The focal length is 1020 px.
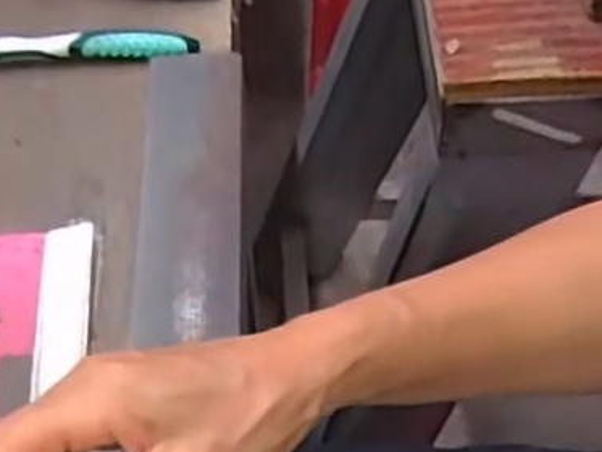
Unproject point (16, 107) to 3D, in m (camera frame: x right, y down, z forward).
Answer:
(-0.151, -0.063, 0.540)

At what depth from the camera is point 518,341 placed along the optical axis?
40.0 centimetres

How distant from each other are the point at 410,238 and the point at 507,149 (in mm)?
93

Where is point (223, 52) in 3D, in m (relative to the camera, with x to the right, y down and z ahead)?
(-0.042, -0.094, 0.555)

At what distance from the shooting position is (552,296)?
40.1 centimetres

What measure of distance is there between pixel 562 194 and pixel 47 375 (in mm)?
380

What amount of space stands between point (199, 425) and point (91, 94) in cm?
25.8

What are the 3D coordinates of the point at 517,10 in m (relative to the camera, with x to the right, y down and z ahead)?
(0.132, -0.131, 0.628)

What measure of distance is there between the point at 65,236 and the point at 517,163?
1.011ft

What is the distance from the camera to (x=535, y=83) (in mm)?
600

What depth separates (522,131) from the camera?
2.071 ft

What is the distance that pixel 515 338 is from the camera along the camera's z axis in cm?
39.9

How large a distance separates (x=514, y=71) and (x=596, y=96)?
2.08 inches

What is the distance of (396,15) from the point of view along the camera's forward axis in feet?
2.972

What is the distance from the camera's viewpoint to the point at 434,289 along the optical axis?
0.399 meters

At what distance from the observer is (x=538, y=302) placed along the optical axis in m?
0.400

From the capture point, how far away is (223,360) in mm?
353

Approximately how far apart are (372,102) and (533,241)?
1.909 ft
